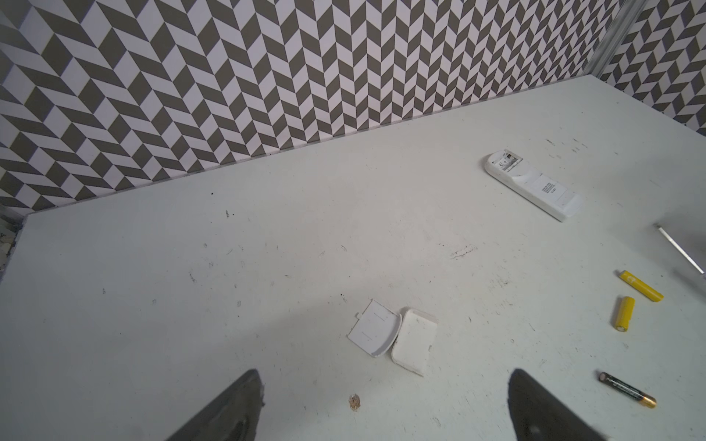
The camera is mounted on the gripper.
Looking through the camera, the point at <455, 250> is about 33 cm away.
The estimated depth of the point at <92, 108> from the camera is 32 cm.
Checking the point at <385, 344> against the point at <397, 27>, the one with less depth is the point at <385, 344>.
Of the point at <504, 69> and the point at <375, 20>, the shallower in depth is the point at <375, 20>.
